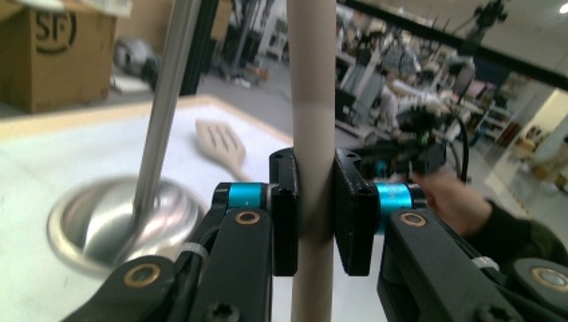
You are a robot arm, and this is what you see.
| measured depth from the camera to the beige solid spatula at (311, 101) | 9 cm. |
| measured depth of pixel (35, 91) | 139 cm. |
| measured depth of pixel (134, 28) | 250 cm. |
